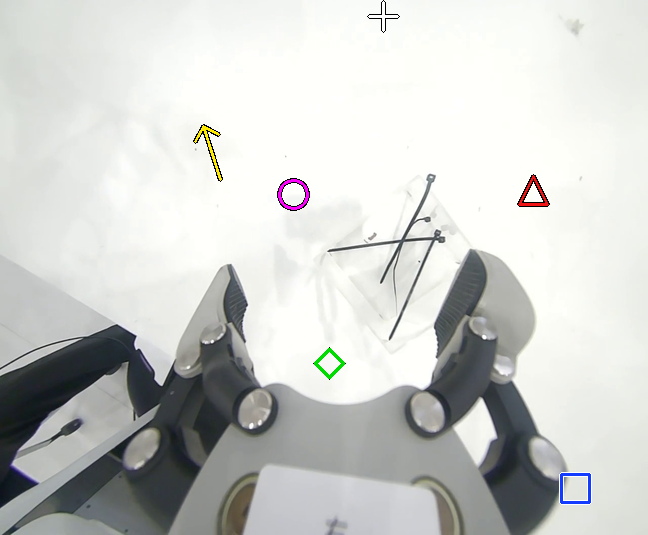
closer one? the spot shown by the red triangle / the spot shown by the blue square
the spot shown by the red triangle

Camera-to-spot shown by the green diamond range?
21.6 cm

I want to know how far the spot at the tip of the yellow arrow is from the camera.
19.0 cm

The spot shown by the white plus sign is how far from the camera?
16.8 cm

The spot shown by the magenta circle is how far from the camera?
19.3 cm

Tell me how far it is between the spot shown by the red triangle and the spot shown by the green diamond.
23.0 cm

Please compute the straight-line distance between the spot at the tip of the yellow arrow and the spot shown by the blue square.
48.6 cm

